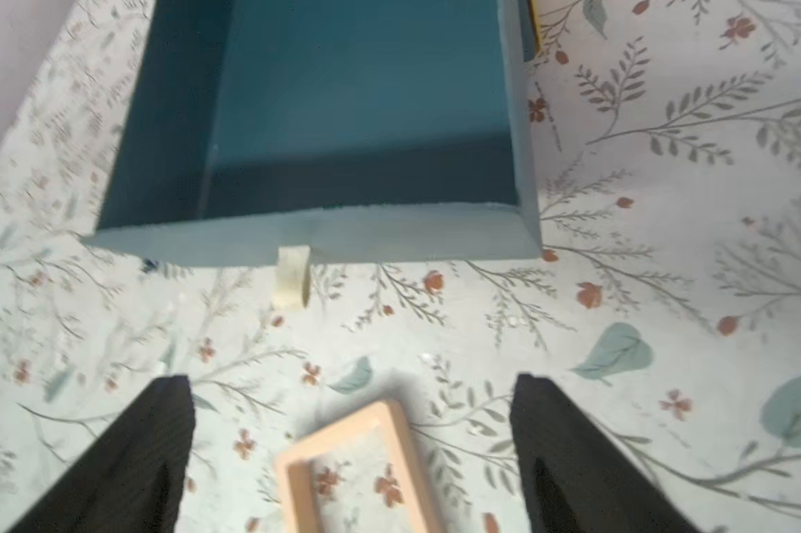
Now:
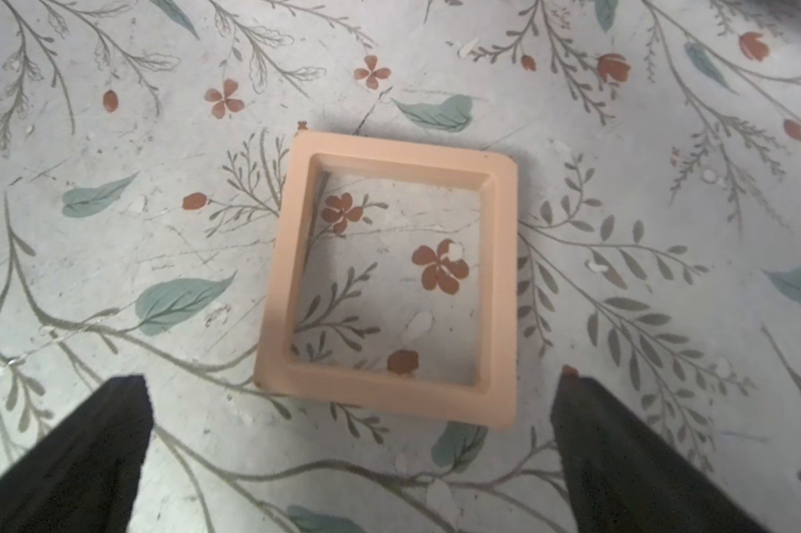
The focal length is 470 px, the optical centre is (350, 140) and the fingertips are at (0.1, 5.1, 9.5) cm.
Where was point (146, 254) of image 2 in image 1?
out of view
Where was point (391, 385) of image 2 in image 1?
out of view
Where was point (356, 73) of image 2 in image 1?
[302, 379]
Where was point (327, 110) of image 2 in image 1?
[296, 416]
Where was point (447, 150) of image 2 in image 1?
[364, 407]
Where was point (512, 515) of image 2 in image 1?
out of view
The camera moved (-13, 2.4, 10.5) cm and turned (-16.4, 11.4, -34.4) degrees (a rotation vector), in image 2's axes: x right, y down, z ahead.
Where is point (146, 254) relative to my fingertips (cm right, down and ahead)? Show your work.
In image 1: out of view, so can't triangulate
Depth ≈ 16.0 cm
Right of the camera ≈ -6.9 cm
Down from the camera ≈ 3.6 cm
Offset = (right, down, depth) - fingertips = (-6.9, 3.6, 16.0) - (0.1, 5.1, 9.5) = (-7.0, -1.5, 6.5) cm
Between the fingers? no
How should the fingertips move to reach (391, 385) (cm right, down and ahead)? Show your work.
In image 1: out of view, so can't triangulate
Depth ≈ 13.8 cm
Right of the camera ≈ 1.2 cm
Down from the camera ≈ 6.7 cm
Offset = (right, down, depth) - fingertips = (1.2, 6.7, 13.8) - (0.1, 5.1, 9.5) = (1.1, 1.6, 4.3) cm
Between the fingers? no
